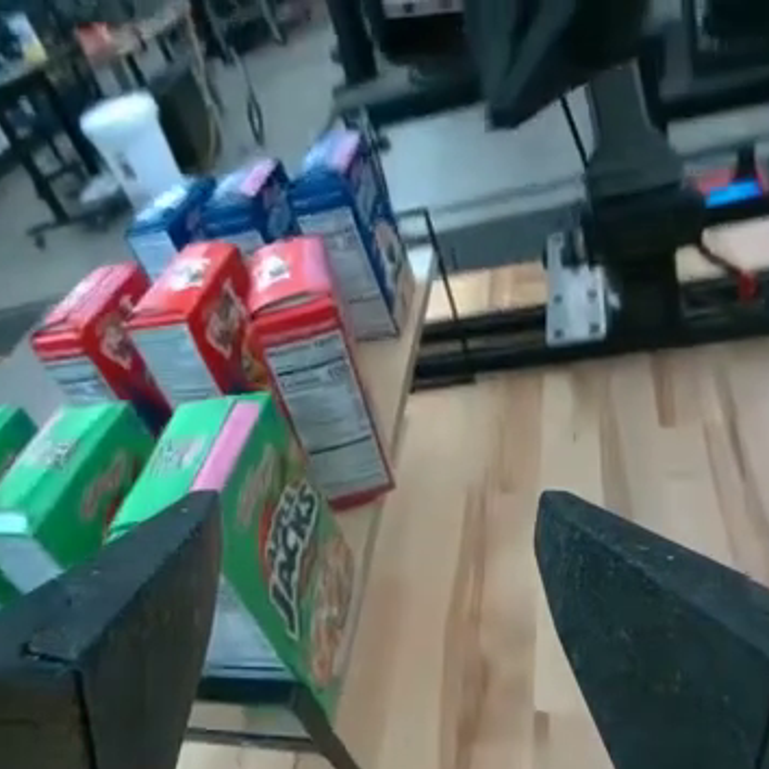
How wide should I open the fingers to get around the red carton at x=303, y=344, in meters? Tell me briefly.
roughly 0.040 m
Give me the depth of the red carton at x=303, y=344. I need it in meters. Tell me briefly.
Maybe 0.319 m.
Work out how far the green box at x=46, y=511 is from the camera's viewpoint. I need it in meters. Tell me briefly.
Maybe 0.263 m.
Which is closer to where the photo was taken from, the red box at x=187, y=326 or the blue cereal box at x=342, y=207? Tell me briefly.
The red box is closer to the camera.
